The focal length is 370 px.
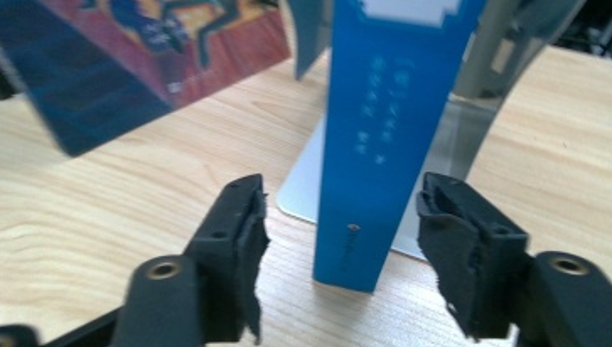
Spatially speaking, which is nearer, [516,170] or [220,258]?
[220,258]

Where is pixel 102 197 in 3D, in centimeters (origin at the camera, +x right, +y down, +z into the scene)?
(-10.6, 1.3, 19.2)

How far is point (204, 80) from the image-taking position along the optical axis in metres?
0.24

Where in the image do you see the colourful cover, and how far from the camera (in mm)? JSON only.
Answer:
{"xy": [123, 49], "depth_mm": 203}

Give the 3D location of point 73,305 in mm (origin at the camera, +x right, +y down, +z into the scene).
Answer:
(-98, 56, 154)

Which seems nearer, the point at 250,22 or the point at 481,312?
the point at 481,312

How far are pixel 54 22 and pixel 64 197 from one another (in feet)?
0.28

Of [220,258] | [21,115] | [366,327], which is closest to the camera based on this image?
[220,258]

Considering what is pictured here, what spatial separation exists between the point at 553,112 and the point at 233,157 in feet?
0.72

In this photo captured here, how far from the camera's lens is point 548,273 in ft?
0.20

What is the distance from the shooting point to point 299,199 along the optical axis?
193 mm

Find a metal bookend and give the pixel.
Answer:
(462,125)

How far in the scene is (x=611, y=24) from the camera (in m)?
1.37

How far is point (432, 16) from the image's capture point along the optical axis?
2.72 inches

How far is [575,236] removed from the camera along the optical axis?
0.18m

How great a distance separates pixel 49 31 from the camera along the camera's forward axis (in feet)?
0.58

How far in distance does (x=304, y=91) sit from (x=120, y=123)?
11.9 cm

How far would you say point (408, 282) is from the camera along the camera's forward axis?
0.16 metres

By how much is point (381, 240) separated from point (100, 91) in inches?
6.86
